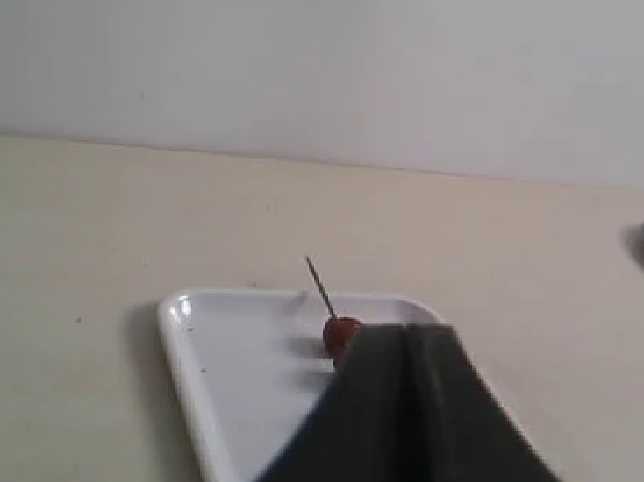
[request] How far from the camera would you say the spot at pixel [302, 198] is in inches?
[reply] 28.0
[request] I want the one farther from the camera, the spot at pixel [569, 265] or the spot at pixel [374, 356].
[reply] spot at pixel [569, 265]
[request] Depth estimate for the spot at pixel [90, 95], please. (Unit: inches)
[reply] 27.1
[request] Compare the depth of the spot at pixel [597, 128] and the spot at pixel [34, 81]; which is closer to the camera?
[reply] spot at pixel [34, 81]
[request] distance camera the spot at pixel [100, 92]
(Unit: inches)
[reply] 27.1
